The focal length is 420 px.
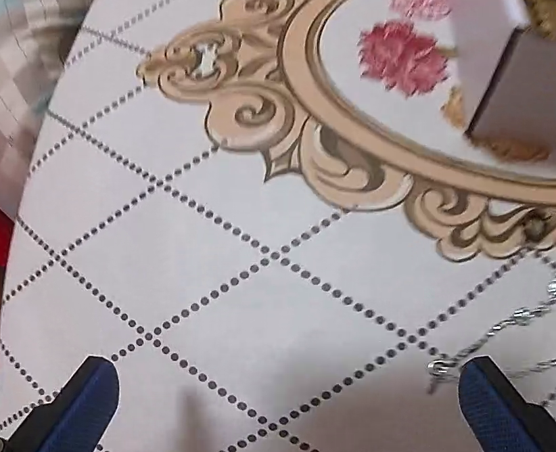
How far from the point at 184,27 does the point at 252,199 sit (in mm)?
115

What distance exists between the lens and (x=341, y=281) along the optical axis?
159 millimetres

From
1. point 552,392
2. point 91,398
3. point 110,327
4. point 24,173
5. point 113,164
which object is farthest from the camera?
point 24,173

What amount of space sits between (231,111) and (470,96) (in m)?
0.11

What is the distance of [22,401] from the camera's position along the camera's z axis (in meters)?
0.16

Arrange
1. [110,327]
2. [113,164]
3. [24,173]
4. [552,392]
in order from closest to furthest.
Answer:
[552,392] → [110,327] → [113,164] → [24,173]

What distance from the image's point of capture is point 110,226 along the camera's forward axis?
0.594 ft

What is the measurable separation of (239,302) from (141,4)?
19.3cm

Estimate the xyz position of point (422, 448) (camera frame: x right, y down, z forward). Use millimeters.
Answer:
(55, 85, 135)

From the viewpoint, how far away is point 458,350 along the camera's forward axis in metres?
0.14

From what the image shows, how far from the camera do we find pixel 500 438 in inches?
3.09

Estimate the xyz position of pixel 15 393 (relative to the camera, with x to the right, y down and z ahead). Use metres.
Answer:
(-0.131, 0.082, 0.164)

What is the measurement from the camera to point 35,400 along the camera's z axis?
16.2 centimetres

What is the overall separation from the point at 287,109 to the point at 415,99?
0.06m

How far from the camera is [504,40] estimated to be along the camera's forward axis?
11.2 centimetres

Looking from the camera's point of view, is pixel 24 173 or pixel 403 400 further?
pixel 24 173

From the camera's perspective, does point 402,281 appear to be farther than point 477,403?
Yes

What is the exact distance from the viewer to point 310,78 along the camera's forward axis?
0.19 meters

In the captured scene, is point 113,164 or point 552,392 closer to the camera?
point 552,392

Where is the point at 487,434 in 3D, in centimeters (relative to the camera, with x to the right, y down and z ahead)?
(5.3, 5.2, 8.5)

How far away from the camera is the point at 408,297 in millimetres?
153

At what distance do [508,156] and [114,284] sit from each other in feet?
0.60

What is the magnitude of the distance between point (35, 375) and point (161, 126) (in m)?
0.14
